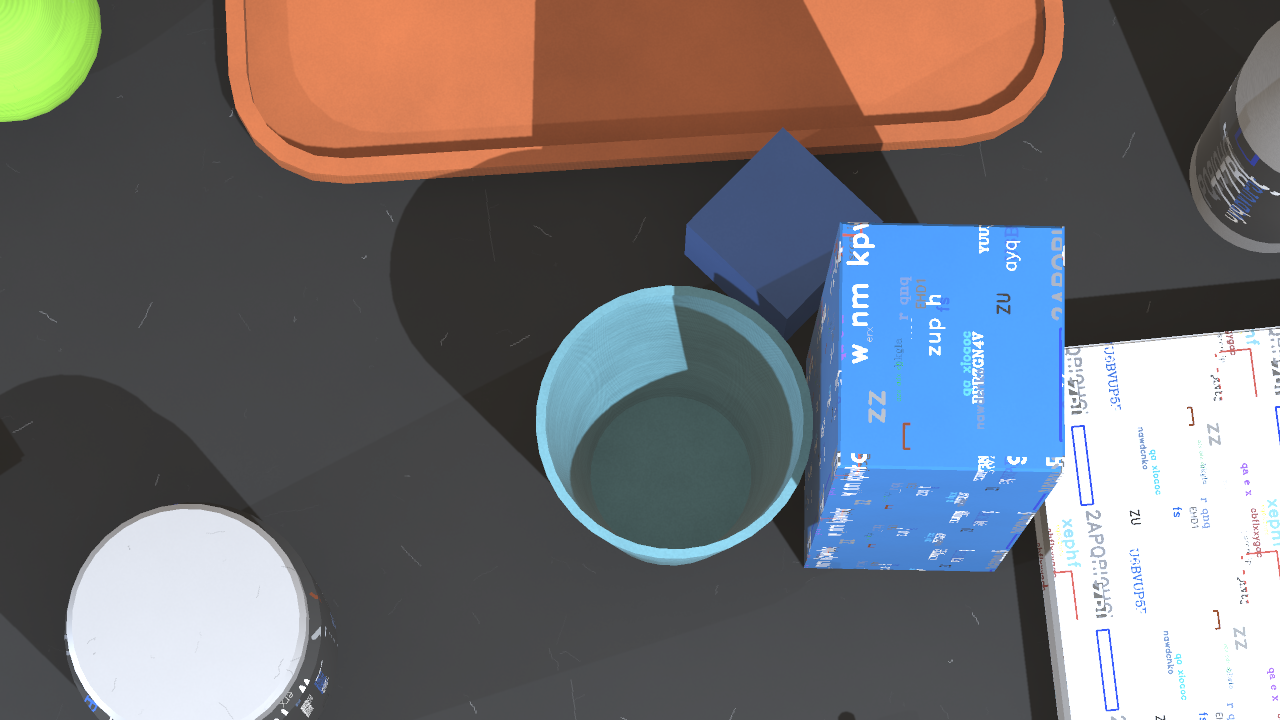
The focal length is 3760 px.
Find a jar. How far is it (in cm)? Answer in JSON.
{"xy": [199, 621], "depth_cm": 117.4}
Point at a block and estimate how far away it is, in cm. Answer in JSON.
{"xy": [775, 232], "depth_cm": 124.8}
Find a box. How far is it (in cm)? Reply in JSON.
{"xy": [934, 395], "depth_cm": 106.9}
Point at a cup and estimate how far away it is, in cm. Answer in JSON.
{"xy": [674, 423], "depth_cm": 127.9}
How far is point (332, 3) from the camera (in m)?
1.31
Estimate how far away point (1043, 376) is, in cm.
107.0
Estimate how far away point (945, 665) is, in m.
1.27
